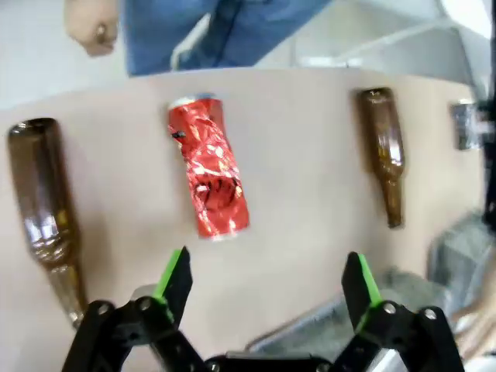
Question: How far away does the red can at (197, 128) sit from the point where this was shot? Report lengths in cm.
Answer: 22.7cm

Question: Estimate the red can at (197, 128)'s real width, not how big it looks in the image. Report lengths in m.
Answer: 0.042m

